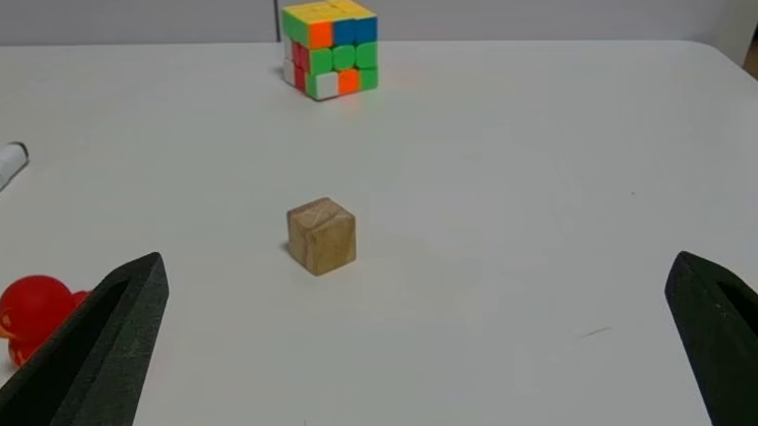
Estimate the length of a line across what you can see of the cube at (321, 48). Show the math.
Real span ≈ 7.3 cm
Endpoints: (283, 50), (376, 46)
Span in pixels = √((376 − 283)² + (50 − 46)²) = 93 px
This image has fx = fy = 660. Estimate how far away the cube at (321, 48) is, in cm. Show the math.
Depth = focal length × real span / span in pixels = 660 × 7.3 / 93 = 51.8 cm
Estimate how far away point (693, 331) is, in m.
0.12
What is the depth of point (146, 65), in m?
0.57
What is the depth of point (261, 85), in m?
0.53
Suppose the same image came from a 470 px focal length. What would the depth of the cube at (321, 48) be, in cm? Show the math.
Depth = focal length × real span / span in pixels = 470 × 7.3 / 93 = 36.9 cm
